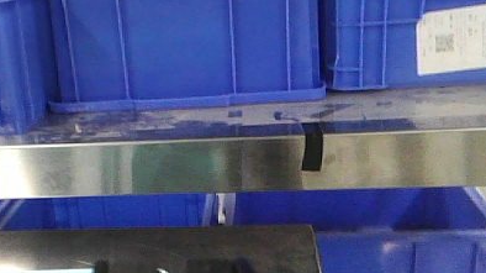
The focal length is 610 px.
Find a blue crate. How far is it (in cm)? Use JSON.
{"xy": [178, 37], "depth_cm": 74.7}
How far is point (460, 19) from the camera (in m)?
0.714
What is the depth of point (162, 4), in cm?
73.8
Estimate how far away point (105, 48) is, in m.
0.762
